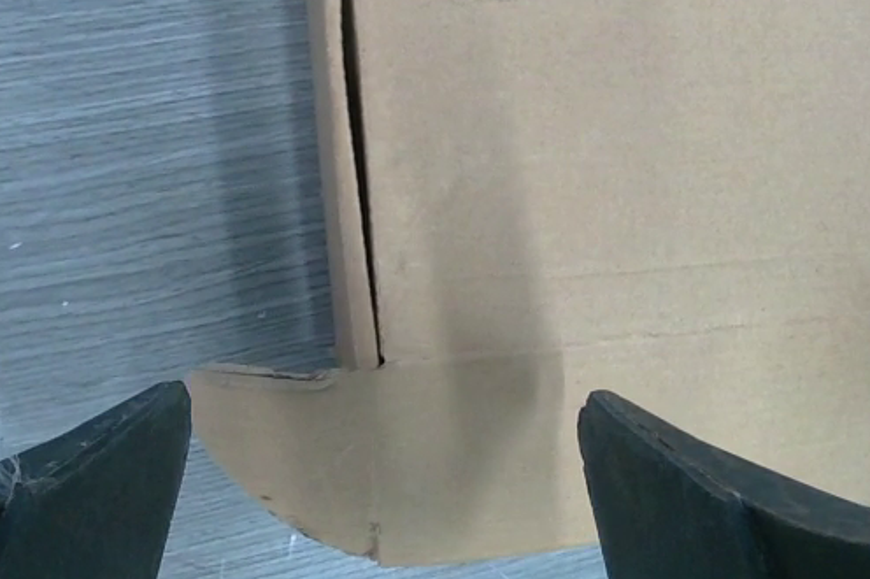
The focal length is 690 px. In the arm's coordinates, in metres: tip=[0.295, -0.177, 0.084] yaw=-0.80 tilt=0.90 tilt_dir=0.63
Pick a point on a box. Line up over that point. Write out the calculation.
Box: at (635, 137)
Spot straight below the gripper: (370, 390)
Error right in the image ~ 0.065 m
Error up in the image ~ 0.062 m
Image right, in the arm's axes = (cos(yaw), sin(yaw)) = (cos(-0.80), sin(-0.80)) = (0.697, -0.717)
Image up, in the arm's axes = (-sin(yaw), cos(yaw)) = (0.717, 0.697)
Move = error right * image right + error up * image up = 0.065 * (0.697, -0.717) + 0.062 * (0.717, 0.697) = (0.090, -0.003) m
Target = tip + move = (0.295, -0.177) + (0.090, -0.003) = (0.385, -0.180) m
Distance to move = sqrt(0.090**2 + (-0.003)**2) = 0.090 m
Lined up already (within 0.02 m)? 0.090 >= 0.02, so no
